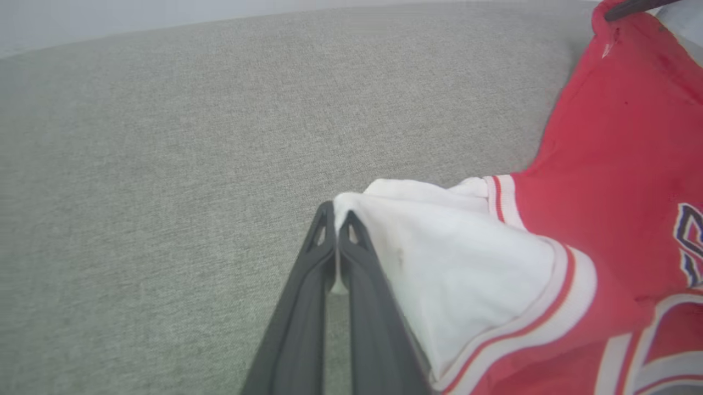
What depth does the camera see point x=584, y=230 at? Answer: 6.1 in.
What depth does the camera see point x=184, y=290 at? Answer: 5.3 in.
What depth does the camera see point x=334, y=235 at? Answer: 3.3 in.
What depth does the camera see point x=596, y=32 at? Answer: 10.5 in.
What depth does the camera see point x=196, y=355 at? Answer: 4.8 in.
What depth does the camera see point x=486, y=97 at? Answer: 9.1 in.
